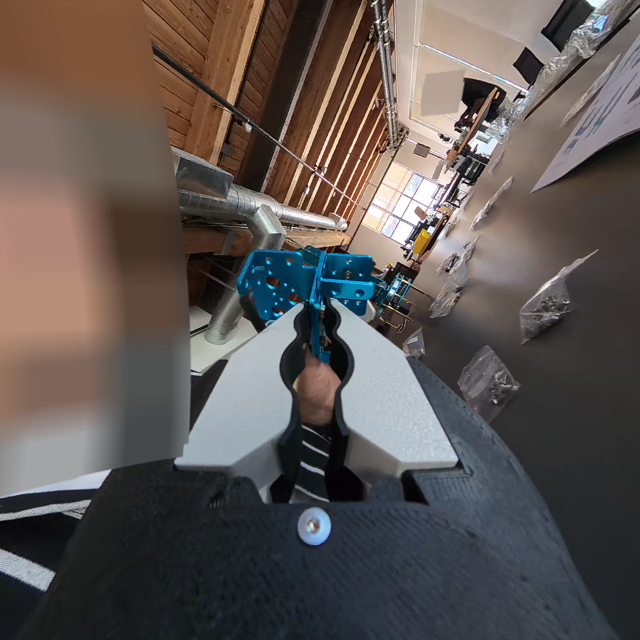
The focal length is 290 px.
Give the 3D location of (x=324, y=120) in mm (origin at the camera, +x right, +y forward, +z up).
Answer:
(60, 4987, 3393)

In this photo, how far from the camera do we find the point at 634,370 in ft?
0.38

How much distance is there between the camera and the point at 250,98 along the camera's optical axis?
3.37 metres

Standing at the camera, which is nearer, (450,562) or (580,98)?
(450,562)

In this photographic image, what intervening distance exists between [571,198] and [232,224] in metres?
3.70

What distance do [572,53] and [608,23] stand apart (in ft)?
0.42

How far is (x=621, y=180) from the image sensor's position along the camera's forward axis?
0.635ft

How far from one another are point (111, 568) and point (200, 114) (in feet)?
11.46

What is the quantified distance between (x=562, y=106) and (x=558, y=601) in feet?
2.04

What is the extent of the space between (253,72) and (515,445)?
4.19 meters

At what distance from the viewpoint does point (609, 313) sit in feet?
0.47

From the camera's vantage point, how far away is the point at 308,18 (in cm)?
320.9

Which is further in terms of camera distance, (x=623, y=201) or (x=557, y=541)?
(x=623, y=201)

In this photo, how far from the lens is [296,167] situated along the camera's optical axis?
4.62 m

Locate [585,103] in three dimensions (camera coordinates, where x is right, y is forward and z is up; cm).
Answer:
(31.0, 34.4, 25.2)

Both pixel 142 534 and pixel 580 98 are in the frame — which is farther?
pixel 580 98

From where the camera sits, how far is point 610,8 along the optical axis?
1.422 ft

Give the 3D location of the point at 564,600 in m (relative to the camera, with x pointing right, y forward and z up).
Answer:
(0.038, 0.044, -0.044)

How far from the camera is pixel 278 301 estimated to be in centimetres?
14.7

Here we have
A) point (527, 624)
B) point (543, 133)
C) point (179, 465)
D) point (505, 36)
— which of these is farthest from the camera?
point (505, 36)

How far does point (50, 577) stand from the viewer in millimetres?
171

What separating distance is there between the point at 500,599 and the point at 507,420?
0.15 meters

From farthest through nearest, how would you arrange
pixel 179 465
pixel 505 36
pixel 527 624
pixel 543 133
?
pixel 505 36, pixel 543 133, pixel 179 465, pixel 527 624
